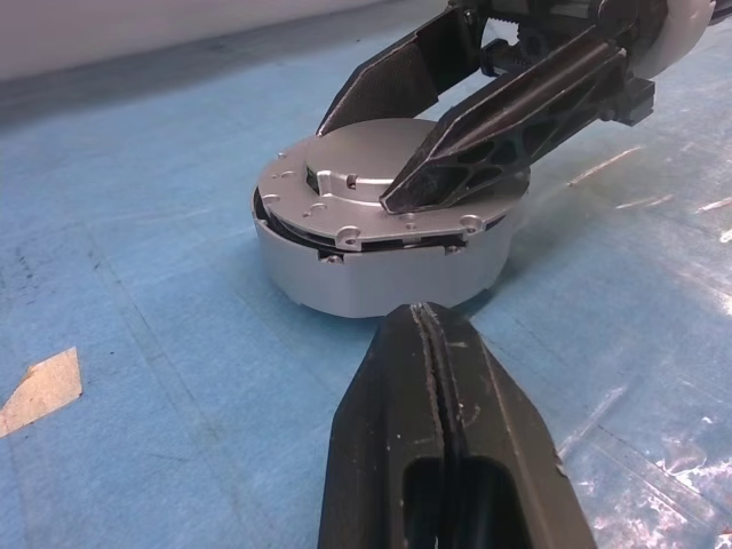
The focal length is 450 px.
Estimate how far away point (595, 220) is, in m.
0.201
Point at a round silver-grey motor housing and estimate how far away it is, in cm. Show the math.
Position in the image: (344, 257)
Edges: (257, 233), (520, 199)
Span in the image = √((520 − 257)² + (233 − 199)²) = 265 px
True span ≈ 8.1 cm
Distance from the camera = focal length × true span / span in the image = 450 × 8.1 / 265 = 13.8 cm
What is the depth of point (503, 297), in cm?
16.5
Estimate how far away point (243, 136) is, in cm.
29.5
